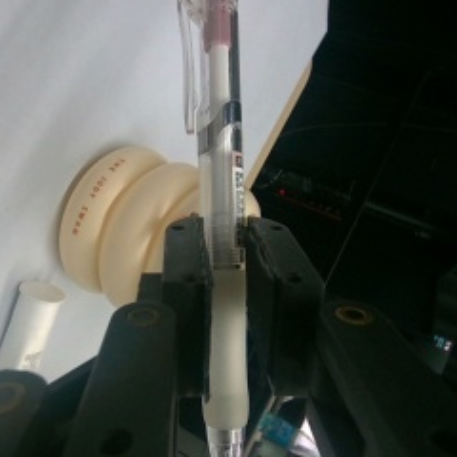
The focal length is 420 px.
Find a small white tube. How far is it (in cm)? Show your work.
Pixel: (19, 355)
Edge pixels: (9, 323), (47, 335)
Size in the image = √((47 − 9)² + (335 − 323)²) = 40 px
Actual size ≈ 2.2 cm
Depth = focal length × actual size ÷ size in the image = 420 × 2.2 ÷ 40 = 23.1 cm
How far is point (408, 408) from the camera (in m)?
0.049
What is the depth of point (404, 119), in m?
1.328
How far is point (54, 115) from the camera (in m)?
0.215
